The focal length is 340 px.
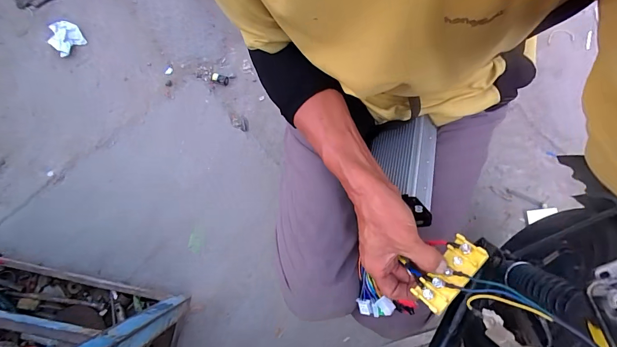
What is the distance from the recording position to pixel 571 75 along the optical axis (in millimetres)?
915

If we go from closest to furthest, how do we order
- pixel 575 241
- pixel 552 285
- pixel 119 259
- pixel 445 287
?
pixel 445 287, pixel 552 285, pixel 575 241, pixel 119 259

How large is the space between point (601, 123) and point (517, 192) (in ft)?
2.510

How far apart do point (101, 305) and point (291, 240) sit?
556 mm

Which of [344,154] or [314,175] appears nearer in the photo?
[344,154]

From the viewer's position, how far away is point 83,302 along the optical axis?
2.466ft

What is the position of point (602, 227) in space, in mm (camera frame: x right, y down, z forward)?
(492, 90, 563)

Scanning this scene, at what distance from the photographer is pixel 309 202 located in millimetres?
472

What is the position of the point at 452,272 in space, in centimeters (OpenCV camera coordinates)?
(15.3, 10.5, 35.7)

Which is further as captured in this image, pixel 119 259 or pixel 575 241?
pixel 119 259

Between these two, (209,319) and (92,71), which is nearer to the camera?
(209,319)

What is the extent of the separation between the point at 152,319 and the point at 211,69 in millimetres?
672

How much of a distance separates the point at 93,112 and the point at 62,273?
0.430 meters

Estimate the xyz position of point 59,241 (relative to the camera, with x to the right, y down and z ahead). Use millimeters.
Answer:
(-631, 174, 854)

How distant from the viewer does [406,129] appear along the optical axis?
49.4 centimetres

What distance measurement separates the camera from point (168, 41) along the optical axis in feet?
3.224

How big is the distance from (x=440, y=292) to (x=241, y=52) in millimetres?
847

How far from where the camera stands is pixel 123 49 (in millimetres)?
980

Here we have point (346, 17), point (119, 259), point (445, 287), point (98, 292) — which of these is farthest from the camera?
point (119, 259)

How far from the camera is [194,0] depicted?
994 mm

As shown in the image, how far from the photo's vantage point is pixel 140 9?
99.6 cm

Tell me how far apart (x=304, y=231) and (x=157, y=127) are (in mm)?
663

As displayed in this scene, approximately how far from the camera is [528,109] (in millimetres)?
906
